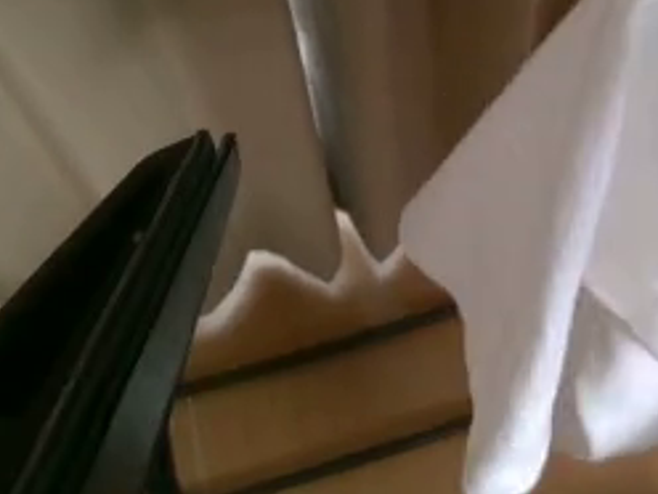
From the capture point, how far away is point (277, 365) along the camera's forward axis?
1.296 m

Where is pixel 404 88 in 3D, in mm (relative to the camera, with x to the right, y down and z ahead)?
(84, -171, 918)

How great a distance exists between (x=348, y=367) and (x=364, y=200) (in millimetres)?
278

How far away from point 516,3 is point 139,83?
0.367m

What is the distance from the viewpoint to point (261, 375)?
1296mm

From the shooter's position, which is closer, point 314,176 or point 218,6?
point 218,6

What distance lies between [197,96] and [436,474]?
64.5 cm

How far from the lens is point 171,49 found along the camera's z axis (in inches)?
31.05

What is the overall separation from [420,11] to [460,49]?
3.75 inches

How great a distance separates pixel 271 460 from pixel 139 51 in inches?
26.28

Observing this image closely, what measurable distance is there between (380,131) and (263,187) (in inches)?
6.90

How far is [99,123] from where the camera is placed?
875 mm

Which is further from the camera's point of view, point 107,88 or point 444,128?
point 444,128

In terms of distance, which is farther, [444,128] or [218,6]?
[444,128]

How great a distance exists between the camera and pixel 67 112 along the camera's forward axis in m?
0.845

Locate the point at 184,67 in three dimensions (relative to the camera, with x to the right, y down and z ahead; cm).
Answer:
(-12.9, -16.8, 82.0)

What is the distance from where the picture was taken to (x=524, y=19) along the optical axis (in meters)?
0.837

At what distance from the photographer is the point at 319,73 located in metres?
0.884

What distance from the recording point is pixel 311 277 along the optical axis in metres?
1.344

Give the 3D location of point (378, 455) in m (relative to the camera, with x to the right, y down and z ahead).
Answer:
(0.075, 0.291, 1.231)

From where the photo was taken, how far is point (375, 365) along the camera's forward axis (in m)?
1.288
